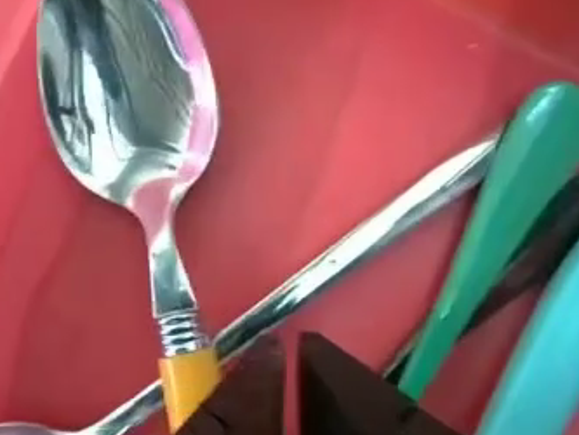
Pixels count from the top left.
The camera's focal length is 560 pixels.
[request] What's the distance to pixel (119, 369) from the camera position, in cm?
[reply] I'd estimate 13.8 centimetres.
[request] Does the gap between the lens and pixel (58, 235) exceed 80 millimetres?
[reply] Yes
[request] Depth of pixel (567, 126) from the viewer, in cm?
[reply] Its depth is about 14.3 centimetres.
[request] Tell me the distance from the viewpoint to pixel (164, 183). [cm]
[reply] Approximately 13.0 centimetres.
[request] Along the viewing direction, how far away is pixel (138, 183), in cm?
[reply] The camera is 13.0 centimetres from pixel (138, 183).
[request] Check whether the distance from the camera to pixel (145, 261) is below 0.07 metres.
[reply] No
